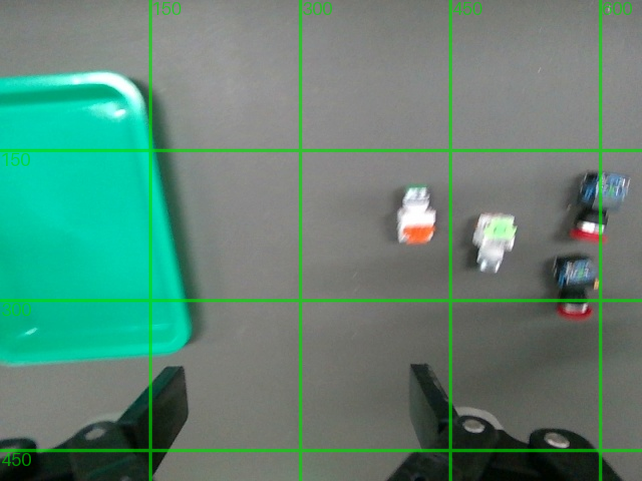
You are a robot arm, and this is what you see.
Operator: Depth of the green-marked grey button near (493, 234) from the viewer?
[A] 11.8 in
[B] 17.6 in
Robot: [B]
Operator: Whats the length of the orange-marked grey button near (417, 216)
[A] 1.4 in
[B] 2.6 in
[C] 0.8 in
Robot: [B]
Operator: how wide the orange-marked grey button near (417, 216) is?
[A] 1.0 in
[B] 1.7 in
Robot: [B]
